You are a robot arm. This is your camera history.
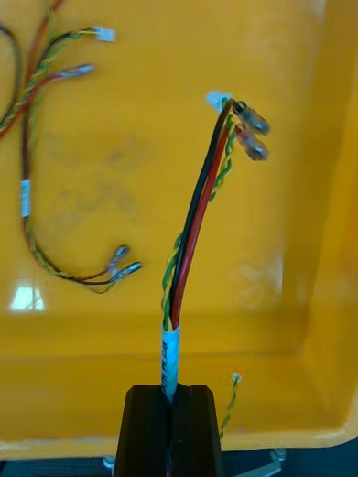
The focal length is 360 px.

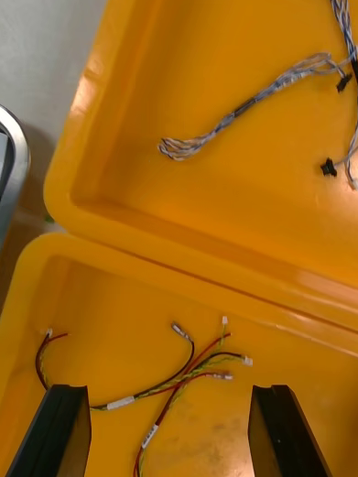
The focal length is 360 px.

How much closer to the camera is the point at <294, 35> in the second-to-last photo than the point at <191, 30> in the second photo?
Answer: 7.3 centimeters
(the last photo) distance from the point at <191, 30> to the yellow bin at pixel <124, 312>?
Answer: 22.6 centimeters
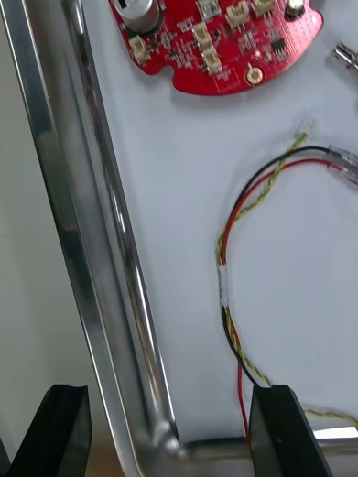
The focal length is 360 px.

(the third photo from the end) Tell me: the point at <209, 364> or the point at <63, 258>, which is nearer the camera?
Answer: the point at <63, 258>
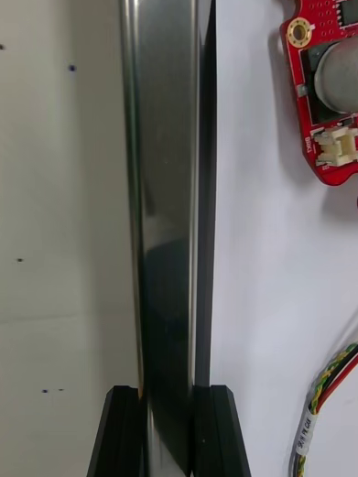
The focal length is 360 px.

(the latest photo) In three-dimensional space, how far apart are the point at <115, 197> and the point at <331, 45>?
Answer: 8.2 centimeters
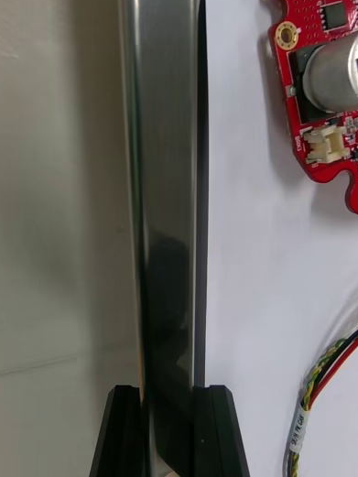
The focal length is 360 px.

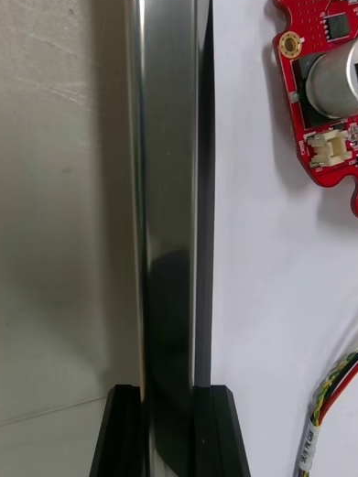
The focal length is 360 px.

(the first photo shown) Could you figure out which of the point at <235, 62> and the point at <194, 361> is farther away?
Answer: the point at <194, 361>
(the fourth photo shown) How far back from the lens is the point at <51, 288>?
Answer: 12.7 centimeters
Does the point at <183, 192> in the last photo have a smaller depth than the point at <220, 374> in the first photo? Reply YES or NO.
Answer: YES
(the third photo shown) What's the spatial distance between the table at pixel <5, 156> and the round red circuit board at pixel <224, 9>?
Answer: 12.9 centimeters
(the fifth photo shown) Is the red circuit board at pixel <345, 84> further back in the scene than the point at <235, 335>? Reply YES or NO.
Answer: NO
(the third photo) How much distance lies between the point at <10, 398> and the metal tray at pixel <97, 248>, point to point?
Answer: 14.2 centimeters
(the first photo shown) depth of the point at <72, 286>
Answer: 25.0 centimeters
